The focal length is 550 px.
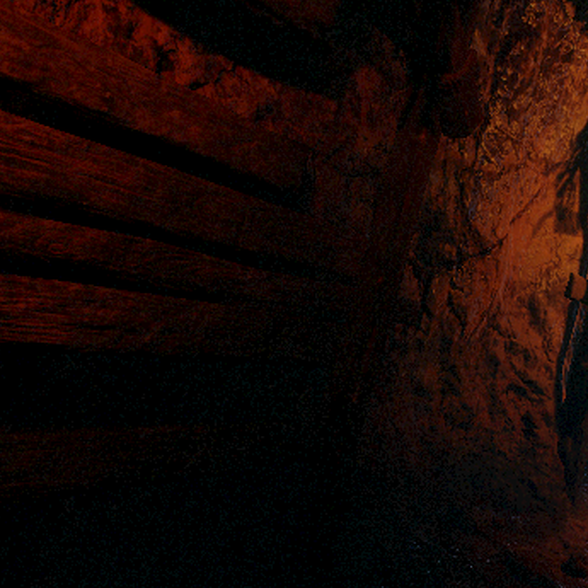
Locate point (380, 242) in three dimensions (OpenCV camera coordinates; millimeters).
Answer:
(457, -265, 2747)

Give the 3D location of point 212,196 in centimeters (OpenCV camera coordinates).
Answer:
(-32, -40, 229)

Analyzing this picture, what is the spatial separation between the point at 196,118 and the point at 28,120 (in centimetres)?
57

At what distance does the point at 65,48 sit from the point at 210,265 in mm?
921

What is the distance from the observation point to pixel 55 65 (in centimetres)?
183

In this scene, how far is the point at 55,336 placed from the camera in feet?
6.67

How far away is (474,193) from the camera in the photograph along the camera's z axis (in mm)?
3985

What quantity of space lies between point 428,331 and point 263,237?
6.34 ft

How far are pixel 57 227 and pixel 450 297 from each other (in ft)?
9.35

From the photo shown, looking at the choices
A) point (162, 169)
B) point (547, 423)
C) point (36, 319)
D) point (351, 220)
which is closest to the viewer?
point (36, 319)

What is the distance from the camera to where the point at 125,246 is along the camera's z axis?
2122mm

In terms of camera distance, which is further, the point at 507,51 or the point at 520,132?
the point at 520,132

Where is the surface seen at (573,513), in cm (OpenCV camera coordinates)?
(276, 217, 508)

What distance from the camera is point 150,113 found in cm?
205

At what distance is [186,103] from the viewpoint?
2.12 m

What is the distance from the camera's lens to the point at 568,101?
466 cm

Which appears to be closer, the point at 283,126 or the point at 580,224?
the point at 283,126

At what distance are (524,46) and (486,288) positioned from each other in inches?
76.5

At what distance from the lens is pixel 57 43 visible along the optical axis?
182 centimetres

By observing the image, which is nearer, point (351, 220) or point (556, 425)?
point (351, 220)

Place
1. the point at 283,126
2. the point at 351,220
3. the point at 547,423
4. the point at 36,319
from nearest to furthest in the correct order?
the point at 36,319 → the point at 283,126 → the point at 351,220 → the point at 547,423

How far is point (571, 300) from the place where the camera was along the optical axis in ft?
17.2

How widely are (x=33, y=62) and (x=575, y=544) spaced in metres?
5.15
